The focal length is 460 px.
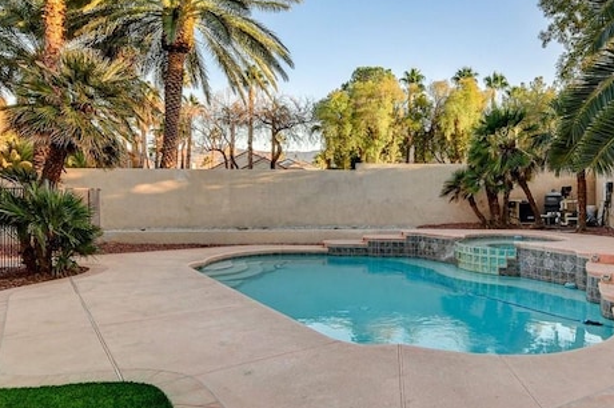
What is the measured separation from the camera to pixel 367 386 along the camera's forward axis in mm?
4326

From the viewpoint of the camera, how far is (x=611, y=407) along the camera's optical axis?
3724 mm

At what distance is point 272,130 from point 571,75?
16006 mm

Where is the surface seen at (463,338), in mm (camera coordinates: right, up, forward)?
(2533, -2157, 7245)

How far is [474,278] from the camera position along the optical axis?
11.7m

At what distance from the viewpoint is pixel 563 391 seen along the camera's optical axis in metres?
4.08

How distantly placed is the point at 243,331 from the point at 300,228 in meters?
11.9

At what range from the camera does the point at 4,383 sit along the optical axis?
4.56 m

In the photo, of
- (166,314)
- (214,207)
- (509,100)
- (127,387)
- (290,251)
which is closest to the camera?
(127,387)

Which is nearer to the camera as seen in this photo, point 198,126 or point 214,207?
point 214,207

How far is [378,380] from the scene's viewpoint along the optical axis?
4443mm

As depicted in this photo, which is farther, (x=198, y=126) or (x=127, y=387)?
(x=198, y=126)

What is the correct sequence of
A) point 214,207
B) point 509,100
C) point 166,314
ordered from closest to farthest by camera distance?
point 166,314, point 214,207, point 509,100

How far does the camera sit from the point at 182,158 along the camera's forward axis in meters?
32.7

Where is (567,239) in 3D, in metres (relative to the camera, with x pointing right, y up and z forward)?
(7.44, -1.01, 12.53)

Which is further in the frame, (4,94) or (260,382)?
(4,94)

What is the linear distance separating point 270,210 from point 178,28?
725 cm

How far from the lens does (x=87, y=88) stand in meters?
11.5

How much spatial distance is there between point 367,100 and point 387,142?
317 cm

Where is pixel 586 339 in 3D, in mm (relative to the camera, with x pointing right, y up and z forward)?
(4382, -2121, 6917)

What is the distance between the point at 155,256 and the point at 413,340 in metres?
8.61

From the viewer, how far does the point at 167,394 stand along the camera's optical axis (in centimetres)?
422

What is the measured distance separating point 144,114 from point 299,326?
11.3 metres
